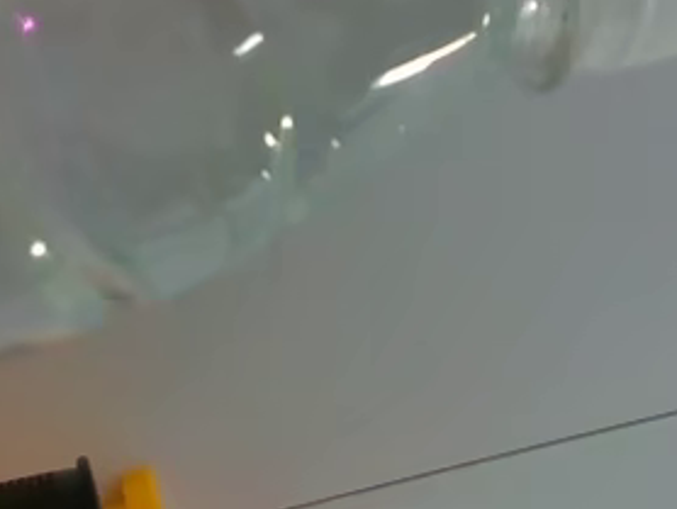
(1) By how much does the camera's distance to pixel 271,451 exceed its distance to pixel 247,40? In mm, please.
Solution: 408mm.
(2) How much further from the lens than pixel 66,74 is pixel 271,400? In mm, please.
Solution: 401mm.
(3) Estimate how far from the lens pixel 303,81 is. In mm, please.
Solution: 126mm.
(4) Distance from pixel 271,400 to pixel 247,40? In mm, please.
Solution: 400mm.
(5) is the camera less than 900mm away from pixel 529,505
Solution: Yes.
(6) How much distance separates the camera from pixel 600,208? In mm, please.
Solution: 507mm.
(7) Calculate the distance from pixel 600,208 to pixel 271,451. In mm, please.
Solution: 144mm.
